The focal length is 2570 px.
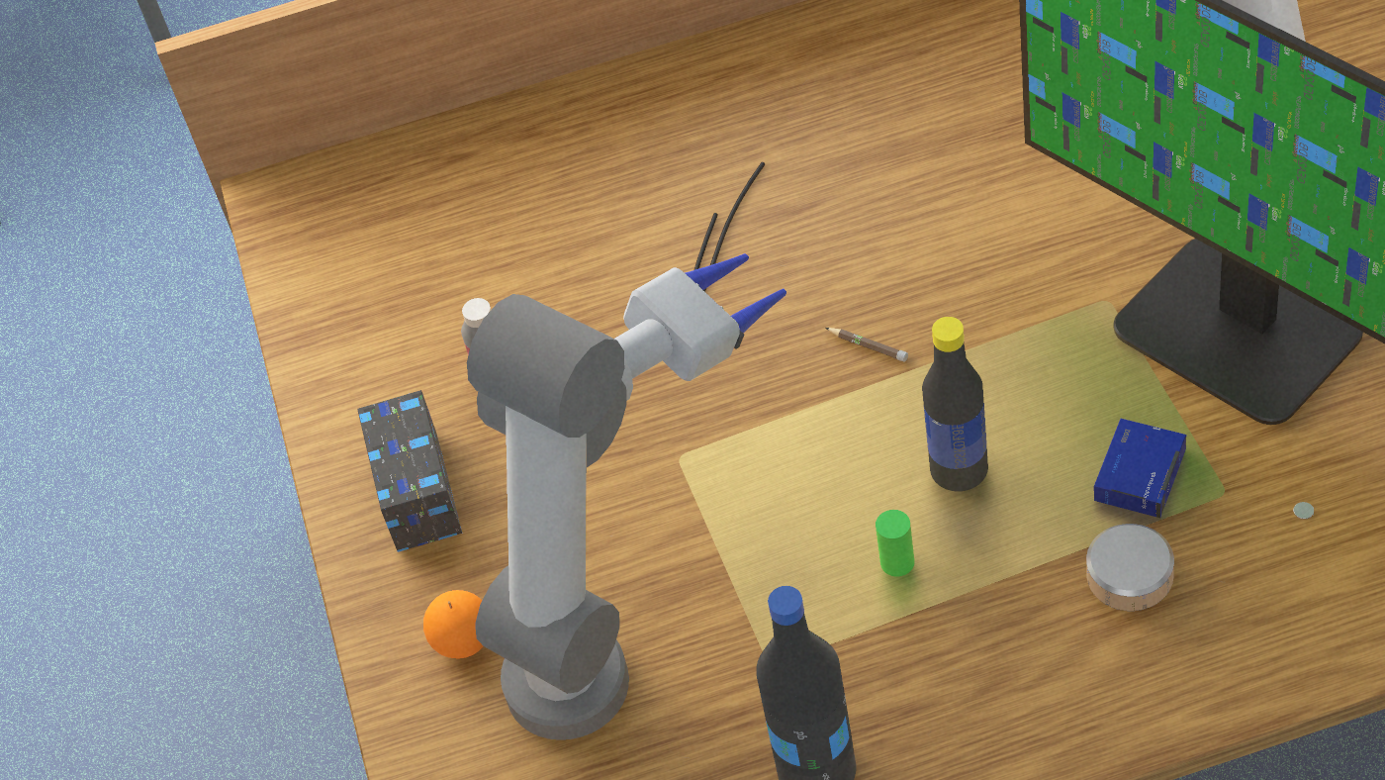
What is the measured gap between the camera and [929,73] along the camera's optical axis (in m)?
3.00

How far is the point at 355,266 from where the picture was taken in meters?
2.93

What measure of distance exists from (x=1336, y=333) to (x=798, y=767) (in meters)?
0.76

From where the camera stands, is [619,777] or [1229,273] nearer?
[619,777]

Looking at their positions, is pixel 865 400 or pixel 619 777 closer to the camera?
pixel 619 777

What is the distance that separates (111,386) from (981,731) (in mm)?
1716

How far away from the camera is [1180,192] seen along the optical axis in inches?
102.83

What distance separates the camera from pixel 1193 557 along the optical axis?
2.55m

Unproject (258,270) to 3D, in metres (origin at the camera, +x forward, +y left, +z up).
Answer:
(2.948, 0.497, 0.137)

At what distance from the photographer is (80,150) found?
13.207 ft

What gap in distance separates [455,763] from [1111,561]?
0.67 metres

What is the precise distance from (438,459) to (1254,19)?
92.7 centimetres

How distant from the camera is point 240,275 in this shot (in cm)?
382.3

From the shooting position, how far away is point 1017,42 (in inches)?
118.53

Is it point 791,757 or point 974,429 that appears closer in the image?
point 791,757

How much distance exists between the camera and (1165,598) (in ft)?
8.30

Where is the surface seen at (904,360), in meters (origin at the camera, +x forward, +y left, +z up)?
(2.744, -0.226, 0.031)
